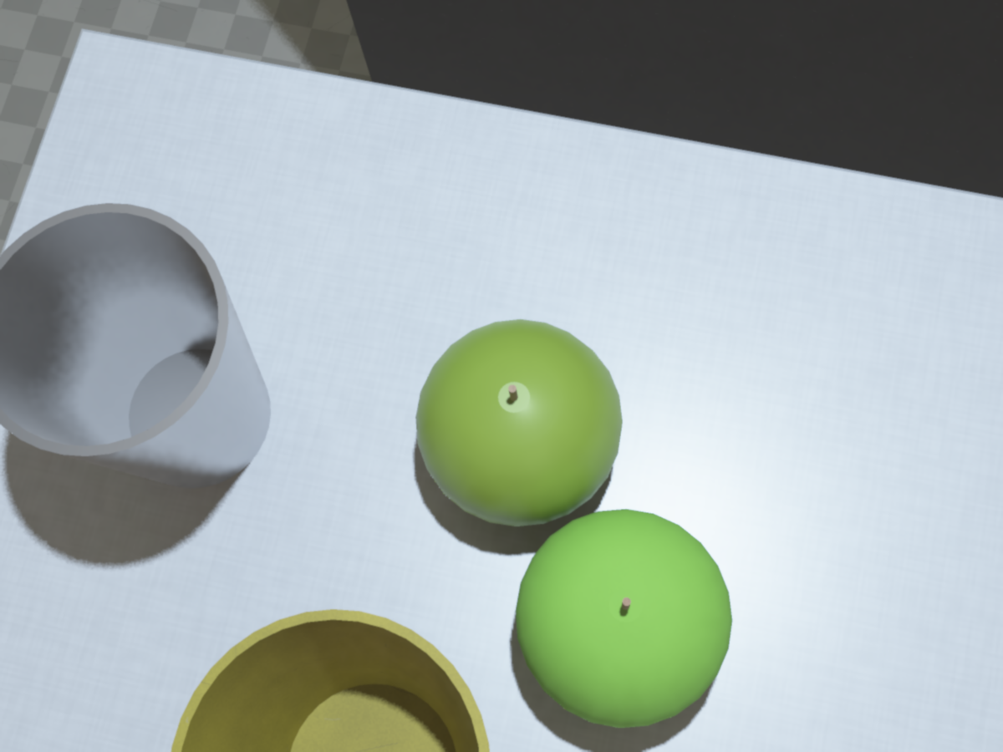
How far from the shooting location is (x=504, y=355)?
1.383 ft

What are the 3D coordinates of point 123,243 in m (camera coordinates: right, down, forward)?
(-0.119, -0.042, 0.416)

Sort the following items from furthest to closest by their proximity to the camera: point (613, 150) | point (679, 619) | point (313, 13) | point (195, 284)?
point (313, 13) → point (613, 150) → point (195, 284) → point (679, 619)

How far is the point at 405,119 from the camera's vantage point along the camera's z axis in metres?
0.52

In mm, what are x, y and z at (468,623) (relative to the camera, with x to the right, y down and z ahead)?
(-12, 86, 460)

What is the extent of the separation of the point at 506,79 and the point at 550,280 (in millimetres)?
516

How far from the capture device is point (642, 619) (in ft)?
1.29

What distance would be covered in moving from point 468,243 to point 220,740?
0.20 metres

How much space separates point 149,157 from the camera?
1.702 feet

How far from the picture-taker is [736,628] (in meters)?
0.45

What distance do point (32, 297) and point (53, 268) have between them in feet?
0.04

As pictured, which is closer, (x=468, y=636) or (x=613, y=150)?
(x=468, y=636)

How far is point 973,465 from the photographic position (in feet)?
1.52

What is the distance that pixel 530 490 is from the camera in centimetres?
41.8

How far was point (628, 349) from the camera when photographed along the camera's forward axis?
484mm

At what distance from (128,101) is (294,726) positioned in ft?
0.83

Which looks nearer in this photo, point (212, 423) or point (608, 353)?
point (212, 423)

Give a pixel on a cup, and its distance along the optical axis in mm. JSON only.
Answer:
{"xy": [127, 348], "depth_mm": 470}
